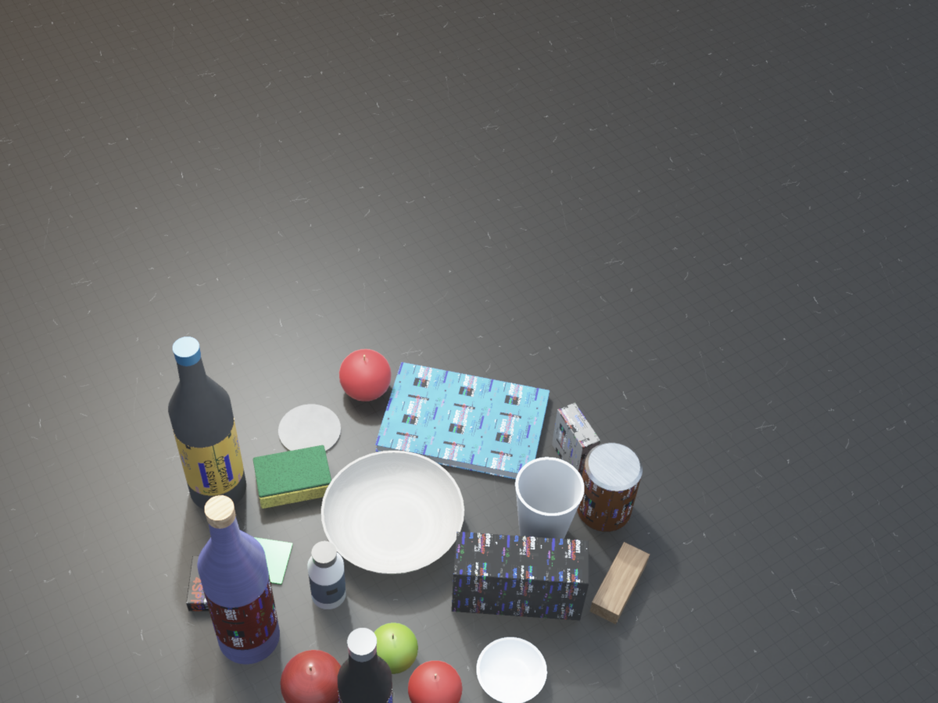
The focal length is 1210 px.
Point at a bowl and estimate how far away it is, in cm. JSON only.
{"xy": [392, 512], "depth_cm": 161.0}
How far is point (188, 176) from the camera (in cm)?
200.4
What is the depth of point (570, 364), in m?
1.784
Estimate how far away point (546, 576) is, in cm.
145.2
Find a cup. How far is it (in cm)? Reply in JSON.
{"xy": [547, 495], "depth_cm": 159.0}
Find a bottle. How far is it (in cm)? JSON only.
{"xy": [237, 587], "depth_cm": 132.6}
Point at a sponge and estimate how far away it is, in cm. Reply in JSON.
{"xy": [291, 476], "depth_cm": 160.4}
